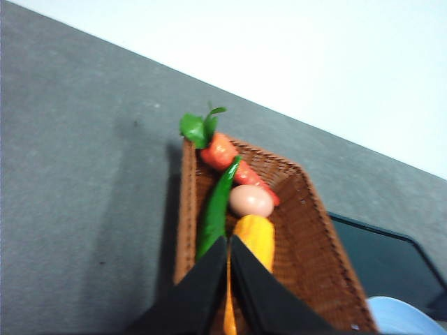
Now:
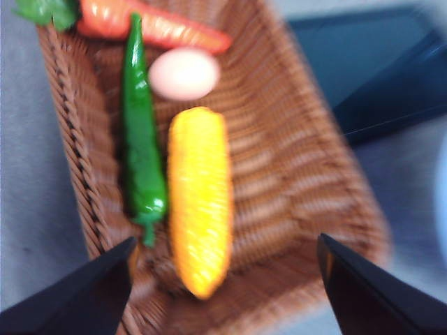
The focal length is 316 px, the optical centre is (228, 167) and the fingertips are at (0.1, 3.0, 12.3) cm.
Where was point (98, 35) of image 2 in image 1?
[211, 160]
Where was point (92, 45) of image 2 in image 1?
[199, 169]
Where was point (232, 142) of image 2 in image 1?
[275, 251]
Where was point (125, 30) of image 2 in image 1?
[228, 163]
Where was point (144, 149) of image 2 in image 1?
[217, 226]
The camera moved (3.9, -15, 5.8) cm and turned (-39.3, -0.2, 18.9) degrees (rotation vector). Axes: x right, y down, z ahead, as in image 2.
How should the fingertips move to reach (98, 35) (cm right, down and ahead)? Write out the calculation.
In image 1: (211, 160)
Lens distortion: small
Corrected for the turn = (211, 160) rotated by (39.3, 0.2, -18.9) degrees = (161, -89)
Shift in y = -89 − 35 = -124 px
Pixels from centre = -89 − 167 = -256 px
Depth = (focal length × move down − pixels from centre × move ahead) / shift = (316 × (-15) − (-256) × 5.8) / (-124) = (-4740 − (-1484.8)) / (-124) = -3255.2 / (-124) = 26.3 cm
Right of the camera = (x − centre x) × depth / focal length = (98 − 228) × 26.3 / 316 = -10.8 cm
Down from the camera = (y − centre y) × depth / focal length = (35 − 167) × 26.3 / 316 = -11.0 cm
Offset = (right, down, depth) − fingertips = (-10.8, -11.0, 26.3) − (0.1, 3.0, 12.3) = (-10.9, -14.0, 14.0) cm
Between the fingers? no
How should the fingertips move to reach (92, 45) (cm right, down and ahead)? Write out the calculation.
In image 1: (199, 169)
Lens distortion: small
Corrected for the turn = (199, 169) rotated by (39.3, 0.2, -18.9) degrees = (152, -69)
Shift in y = -69 − 45 = -114 px
Pixels from centre = -69 − 167 = -236 px
Depth = (focal length × move down − pixels from centre × move ahead) / shift = (316 × (-15) − (-236) × 5.8) / (-114) = (-4740 − (-1368.8)) / (-114) = -3371.2 / (-114) = 29.6 cm
Right of the camera = (x − centre x) × depth / focal length = (92 − 228) × 29.6 / 316 = -12.7 cm
Down from the camera = (y − centre y) × depth / focal length = (45 − 167) × 29.6 / 316 = -11.4 cm
Offset = (right, down, depth) − fingertips = (-12.7, -11.4, 29.6) − (0.1, 3.0, 12.3) = (-12.8, -14.4, 17.3) cm
Between the fingers? no
